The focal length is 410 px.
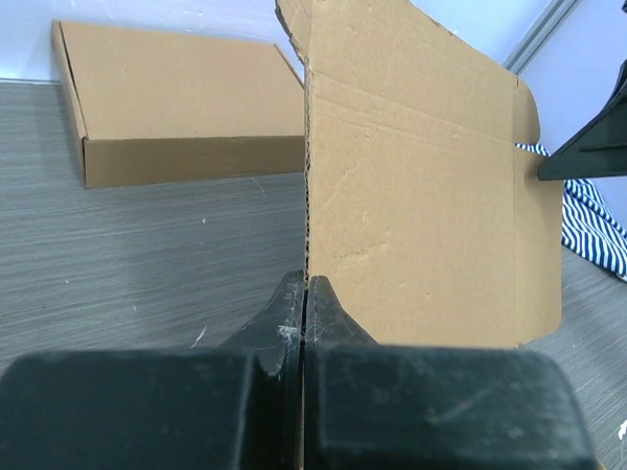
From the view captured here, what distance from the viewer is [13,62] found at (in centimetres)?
42.6

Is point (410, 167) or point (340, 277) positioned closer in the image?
point (340, 277)

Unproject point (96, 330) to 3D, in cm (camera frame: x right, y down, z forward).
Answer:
(-16.1, 7.1, 30.0)

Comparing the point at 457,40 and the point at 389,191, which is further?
the point at 457,40

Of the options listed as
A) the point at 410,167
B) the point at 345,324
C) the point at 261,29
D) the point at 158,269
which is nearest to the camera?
the point at 345,324

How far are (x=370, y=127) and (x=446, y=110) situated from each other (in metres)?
0.084

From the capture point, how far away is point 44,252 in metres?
0.321

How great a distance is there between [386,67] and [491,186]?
0.465 ft

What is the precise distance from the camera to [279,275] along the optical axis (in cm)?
39.3

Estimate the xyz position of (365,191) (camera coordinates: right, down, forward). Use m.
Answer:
(0.027, -0.022, 0.213)

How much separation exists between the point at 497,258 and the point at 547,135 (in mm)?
598

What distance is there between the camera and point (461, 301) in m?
0.279

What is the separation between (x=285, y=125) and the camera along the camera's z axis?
44.3cm

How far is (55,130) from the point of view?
40.0cm

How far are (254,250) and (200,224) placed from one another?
0.058 metres

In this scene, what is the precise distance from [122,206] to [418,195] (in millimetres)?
272

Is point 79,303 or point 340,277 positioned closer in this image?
point 340,277

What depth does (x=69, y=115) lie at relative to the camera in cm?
37.7

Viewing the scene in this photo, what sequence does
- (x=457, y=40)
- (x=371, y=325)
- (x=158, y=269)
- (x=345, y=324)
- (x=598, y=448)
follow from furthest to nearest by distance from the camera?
(x=158, y=269) → (x=457, y=40) → (x=371, y=325) → (x=345, y=324) → (x=598, y=448)

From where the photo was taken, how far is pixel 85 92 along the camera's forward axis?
1.190ft

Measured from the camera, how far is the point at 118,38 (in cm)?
42.7

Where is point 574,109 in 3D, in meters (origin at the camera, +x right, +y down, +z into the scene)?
(0.472, -0.228, 0.740)

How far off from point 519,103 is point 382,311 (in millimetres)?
251
